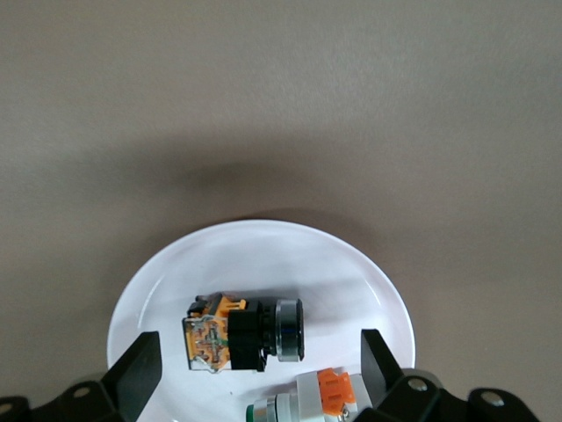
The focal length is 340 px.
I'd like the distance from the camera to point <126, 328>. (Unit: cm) 21 cm.
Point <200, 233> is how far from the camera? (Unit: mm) 190 mm.
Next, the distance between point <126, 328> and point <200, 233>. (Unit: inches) 3 in.
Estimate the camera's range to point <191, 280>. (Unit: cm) 21 cm.
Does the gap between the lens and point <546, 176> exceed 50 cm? No.
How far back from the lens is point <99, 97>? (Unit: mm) 186 mm.
